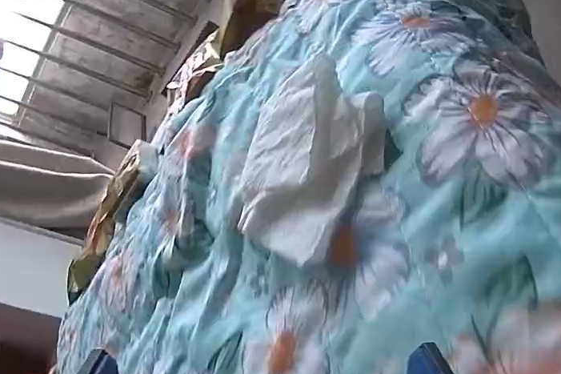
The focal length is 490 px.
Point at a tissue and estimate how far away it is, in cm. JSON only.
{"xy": [311, 160], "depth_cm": 24.2}
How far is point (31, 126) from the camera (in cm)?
239.7
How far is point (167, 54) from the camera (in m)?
2.33
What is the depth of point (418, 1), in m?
0.25
